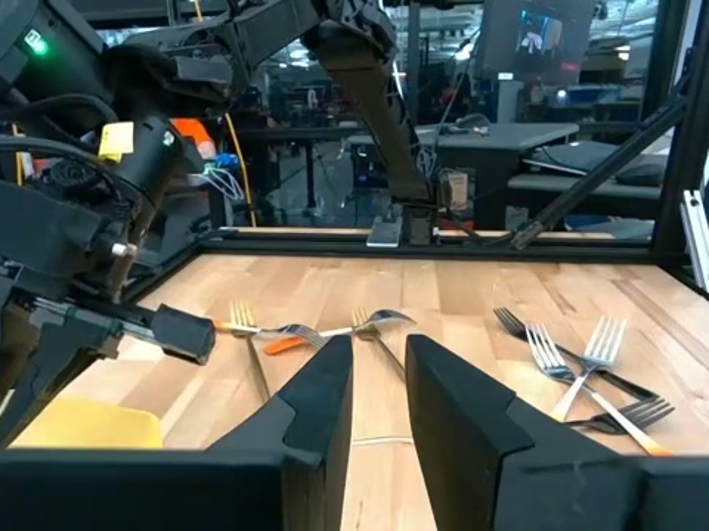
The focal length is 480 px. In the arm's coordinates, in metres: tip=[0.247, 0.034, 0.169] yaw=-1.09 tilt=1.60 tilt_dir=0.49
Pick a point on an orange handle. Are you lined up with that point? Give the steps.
Orange handle: pixel (276, 347)
Going straight down, the gripper lands: below the picture
Error right in the picture ≈ -0.071 m
Error up in the picture ≈ 0.342 m
Picture right, in the arm's axes = (cos(yaw), sin(yaw)) = (cos(-1.09), sin(-1.09)) = (0.462, -0.887)
Picture up, in the arm's axes = (-sin(yaw), cos(yaw)) = (0.887, 0.462)
Move = error right × picture right + error up × picture up = -0.071 × (0.462, -0.887) + 0.342 × (0.887, 0.462) = (0.271, 0.221) m
New position = tip + move = (0.247, 0.034) + (0.271, 0.221) = (0.518, 0.255) m
Distance to move = √(0.271² + 0.221²) = 0.350 m
Lined up (within 0.02 m)? 0.350 ≥ 0.02, so no
